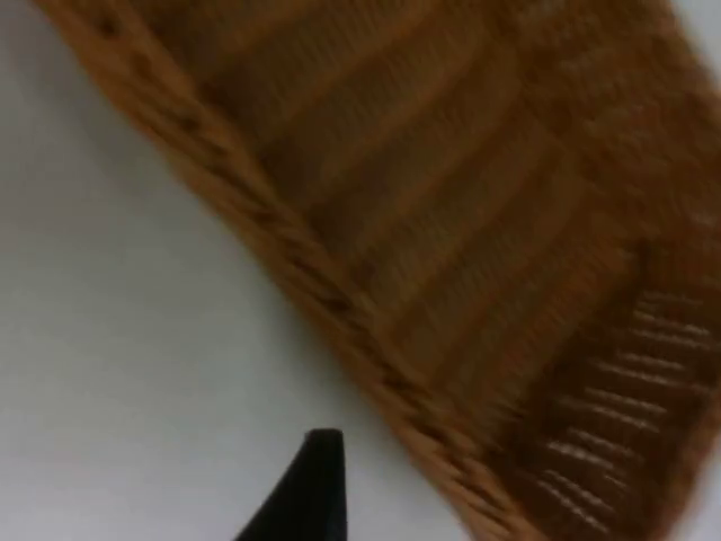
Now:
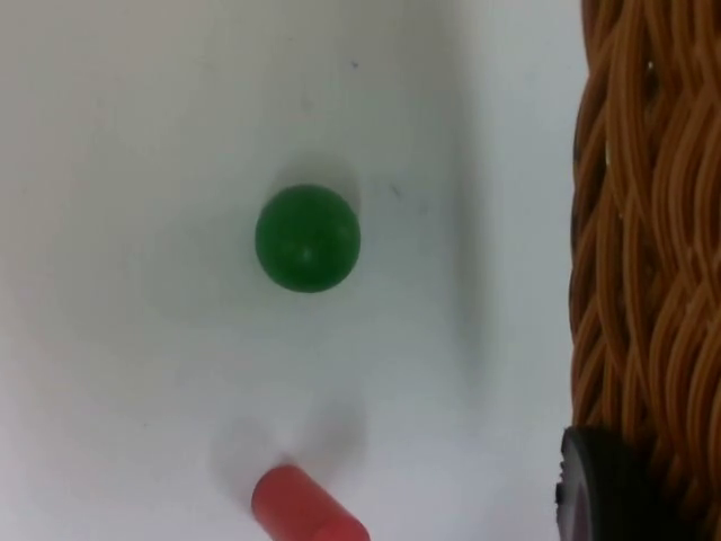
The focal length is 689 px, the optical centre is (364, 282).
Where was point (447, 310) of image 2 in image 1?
out of view
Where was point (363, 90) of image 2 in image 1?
out of view
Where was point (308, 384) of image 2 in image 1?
out of view
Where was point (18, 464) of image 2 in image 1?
out of view
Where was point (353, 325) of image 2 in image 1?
out of view
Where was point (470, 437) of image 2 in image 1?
out of view
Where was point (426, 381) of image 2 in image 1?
out of view
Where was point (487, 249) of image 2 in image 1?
out of view
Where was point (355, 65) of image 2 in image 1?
out of view
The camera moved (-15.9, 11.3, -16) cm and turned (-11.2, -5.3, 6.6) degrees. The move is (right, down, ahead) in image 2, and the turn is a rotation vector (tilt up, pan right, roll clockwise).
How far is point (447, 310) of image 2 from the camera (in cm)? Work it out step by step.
In image 1: out of view, so can't triangulate
Depth by eye ≈ 34.8 cm
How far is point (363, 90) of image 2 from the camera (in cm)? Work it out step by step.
In image 1: out of view, so can't triangulate
Depth by eye ≈ 31.9 cm
